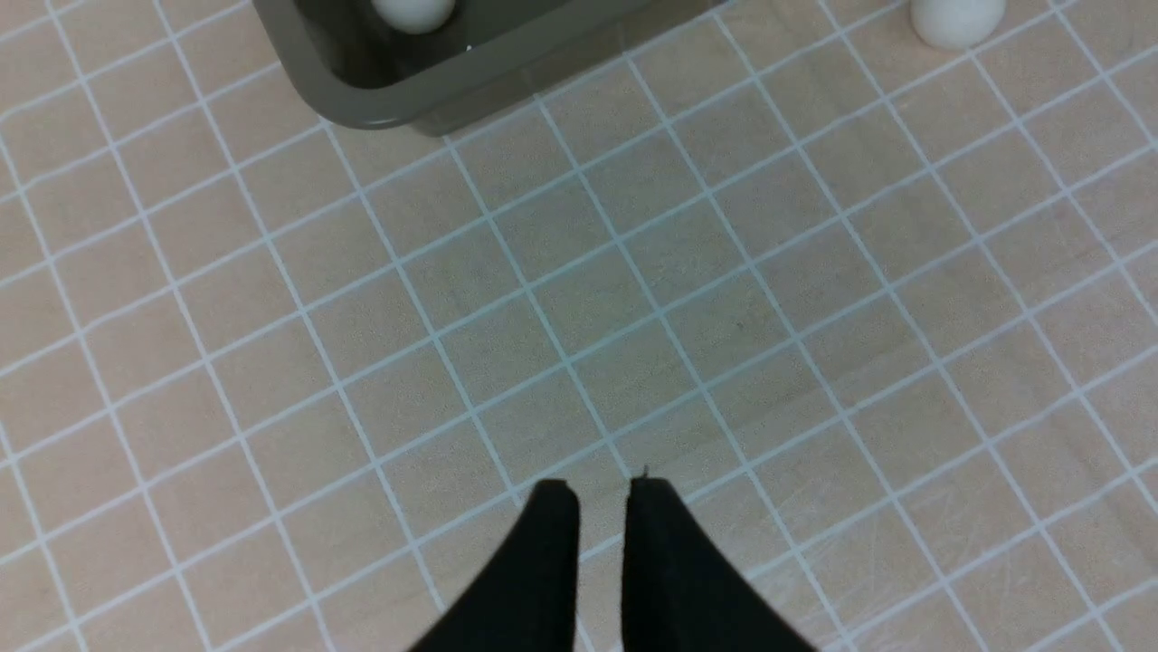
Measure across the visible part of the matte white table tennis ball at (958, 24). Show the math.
Actual size: about 3.7 cm
Edges: (913, 24), (997, 24)
Apparent size = 997 - 913 = 84 px
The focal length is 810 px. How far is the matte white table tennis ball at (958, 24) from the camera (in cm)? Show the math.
Depth = focal length * actual size / apparent size = 810 * 3.7 / 84 = 35.7 cm
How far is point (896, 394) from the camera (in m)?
0.362
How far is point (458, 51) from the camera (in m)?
0.399
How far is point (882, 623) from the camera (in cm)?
34.3
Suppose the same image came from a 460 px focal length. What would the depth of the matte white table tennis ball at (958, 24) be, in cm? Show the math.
Depth = focal length * actual size / apparent size = 460 * 3.7 / 84 = 20.3 cm
